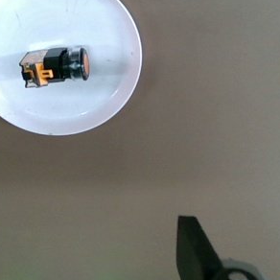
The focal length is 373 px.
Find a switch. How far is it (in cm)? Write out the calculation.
Position in the image: (54, 67)
Endpoints: (21, 71), (88, 61)
Apparent size = √((88 - 21)² + (71 - 61)²) = 68 px
True size ≈ 7.0 cm
Distance from the camera = focal length × true size / apparent size = 373 × 7.0 / 68 = 38.4 cm
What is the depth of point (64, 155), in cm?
46.9
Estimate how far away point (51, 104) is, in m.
0.43
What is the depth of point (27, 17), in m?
0.39
